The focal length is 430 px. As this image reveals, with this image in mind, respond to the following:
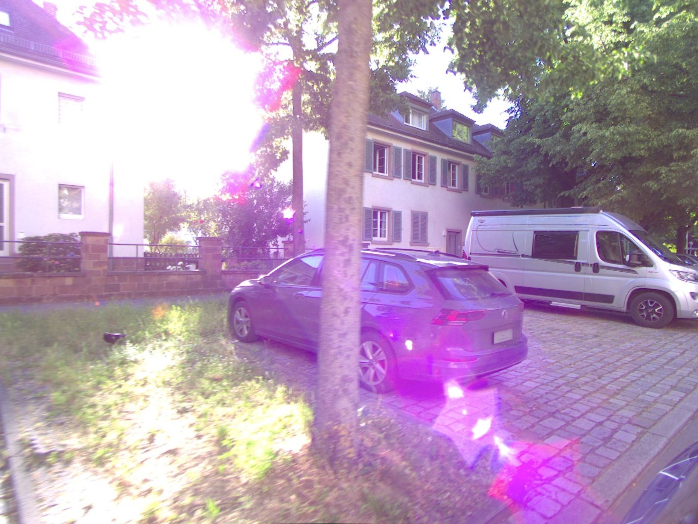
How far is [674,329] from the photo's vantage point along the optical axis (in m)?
9.01

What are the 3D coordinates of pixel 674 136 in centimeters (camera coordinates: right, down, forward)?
(738, -274, 1024)

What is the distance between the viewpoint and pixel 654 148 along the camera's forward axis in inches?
466

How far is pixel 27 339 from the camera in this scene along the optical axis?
5.23m

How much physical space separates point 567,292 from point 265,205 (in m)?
11.5

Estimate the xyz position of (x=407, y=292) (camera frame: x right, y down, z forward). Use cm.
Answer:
(59, 30, 445)

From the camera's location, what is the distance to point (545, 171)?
20380 millimetres

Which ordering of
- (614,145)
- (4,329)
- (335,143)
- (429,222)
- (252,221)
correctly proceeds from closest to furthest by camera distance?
(335,143) < (4,329) < (614,145) < (252,221) < (429,222)

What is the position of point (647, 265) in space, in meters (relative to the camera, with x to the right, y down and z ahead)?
(6.23, 0.06, 9.44)

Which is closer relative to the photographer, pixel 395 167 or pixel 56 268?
pixel 56 268

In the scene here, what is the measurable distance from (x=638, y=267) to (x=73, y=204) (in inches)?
610

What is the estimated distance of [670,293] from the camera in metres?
9.38

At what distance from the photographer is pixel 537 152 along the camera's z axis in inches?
682

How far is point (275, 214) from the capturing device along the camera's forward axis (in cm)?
1634

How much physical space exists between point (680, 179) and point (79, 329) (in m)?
12.9

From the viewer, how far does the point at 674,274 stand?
9.13m

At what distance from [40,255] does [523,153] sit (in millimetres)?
17460

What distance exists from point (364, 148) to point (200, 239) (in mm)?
10200

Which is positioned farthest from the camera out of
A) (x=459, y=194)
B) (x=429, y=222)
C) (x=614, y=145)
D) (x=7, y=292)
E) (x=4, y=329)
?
(x=459, y=194)

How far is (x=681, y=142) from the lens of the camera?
34.3 feet

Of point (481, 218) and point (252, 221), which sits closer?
point (481, 218)

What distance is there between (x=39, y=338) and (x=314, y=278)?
3580 millimetres
